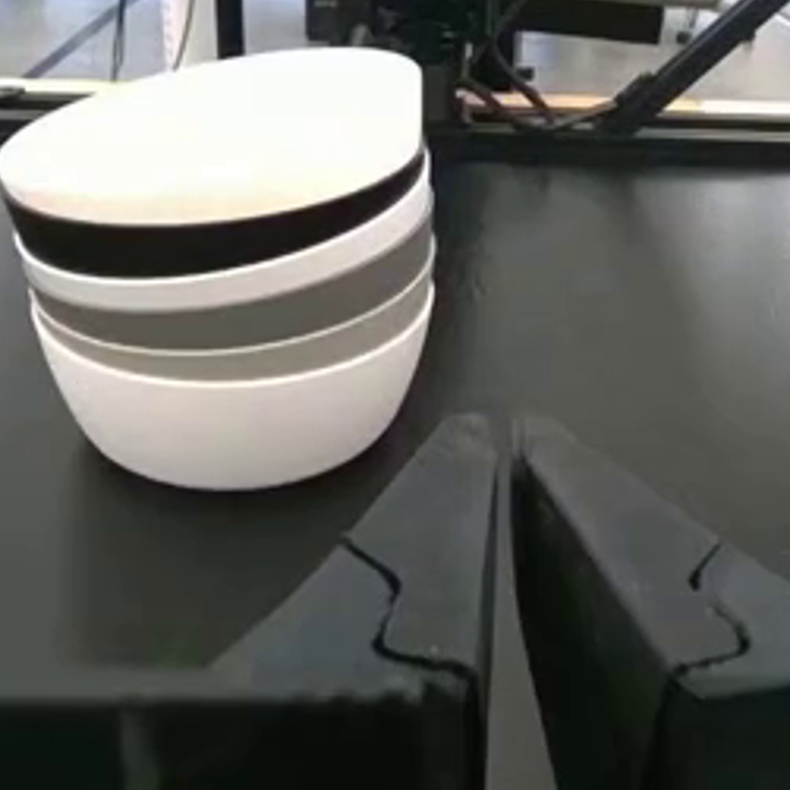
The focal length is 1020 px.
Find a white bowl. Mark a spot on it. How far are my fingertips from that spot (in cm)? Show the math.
Where the fingertips would meet: at (505, 468), depth ≈ 11.0 cm
White bowl: at (231, 435), depth ≈ 36.2 cm
Ahead = object depth − fingertip depth = 36.2 − 11.0 = 25.2 cm
Right of the fingertips ≈ -7.4 cm
Down from the fingertips ≈ 3.3 cm
Straight-line distance = √(ahead² + right² + down²) = √(25.2² + (-7.4)² + 3.3²) = 26.5 cm
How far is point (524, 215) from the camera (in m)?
0.656
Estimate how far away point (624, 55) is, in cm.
114.1
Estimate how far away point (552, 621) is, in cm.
8.6
